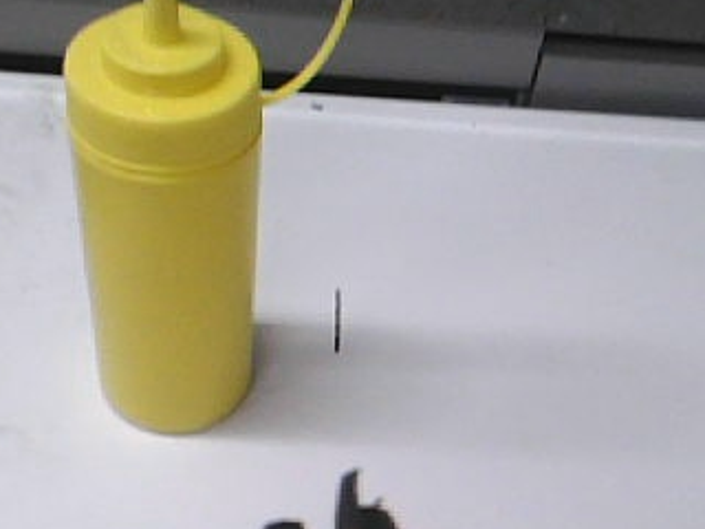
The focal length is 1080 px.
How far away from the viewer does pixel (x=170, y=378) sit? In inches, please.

around 16.1 inches

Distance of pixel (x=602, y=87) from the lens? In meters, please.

around 0.610 meters

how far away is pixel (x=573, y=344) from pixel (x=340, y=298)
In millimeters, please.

around 108 millimeters

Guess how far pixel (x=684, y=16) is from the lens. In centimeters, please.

around 56.2 centimeters

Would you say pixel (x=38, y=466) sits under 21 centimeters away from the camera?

no

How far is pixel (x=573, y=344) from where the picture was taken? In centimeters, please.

around 49.4 centimeters

